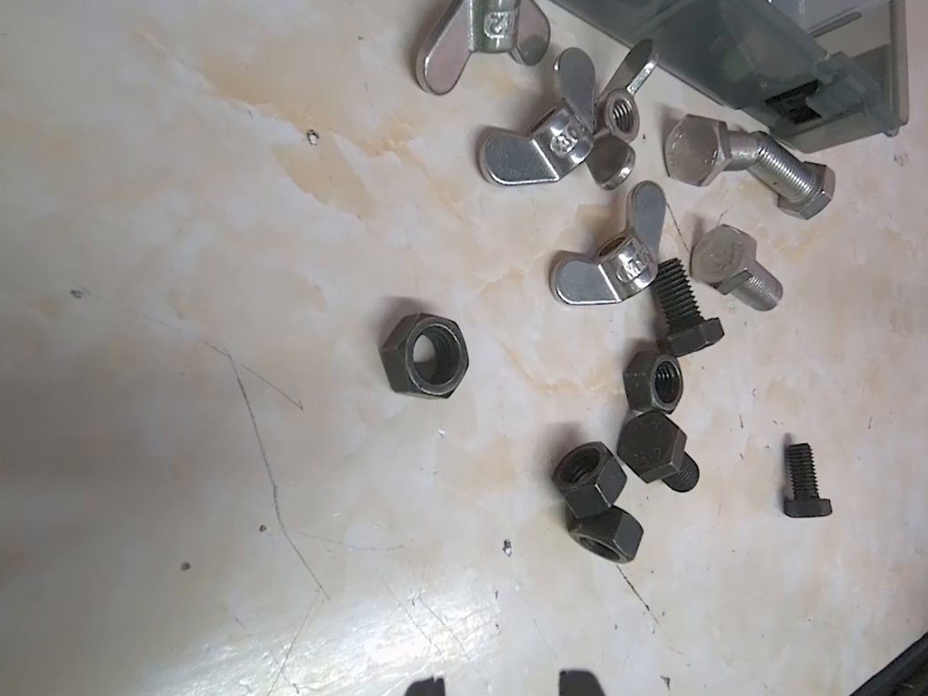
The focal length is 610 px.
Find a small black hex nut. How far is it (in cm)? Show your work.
Position in the image: (430, 378)
Endpoints: (381, 348), (468, 361)
Apparent size = sqrt((468 - 381)^2 + (361 - 348)^2) = 88 px
Real size: about 2.4 cm
Depth = focal length * real size / apparent size = 610 * 2.4 / 88 = 16.6 cm
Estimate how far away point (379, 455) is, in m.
0.16
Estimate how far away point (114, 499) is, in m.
0.13
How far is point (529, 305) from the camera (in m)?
0.20
